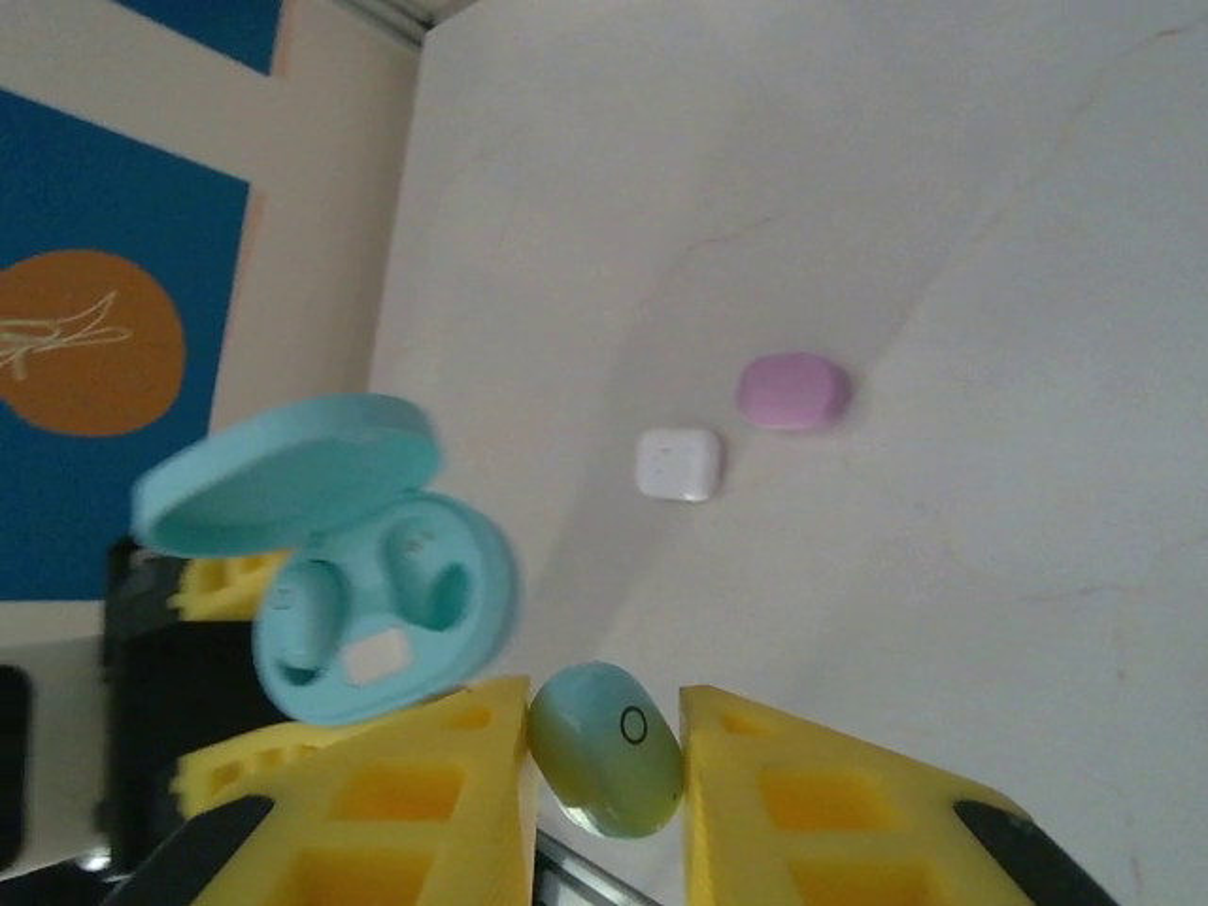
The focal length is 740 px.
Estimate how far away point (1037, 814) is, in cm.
31.6
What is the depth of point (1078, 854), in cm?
30.4
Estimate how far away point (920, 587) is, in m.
0.362
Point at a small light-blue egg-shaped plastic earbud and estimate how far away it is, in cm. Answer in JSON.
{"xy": [601, 744], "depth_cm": 8.2}
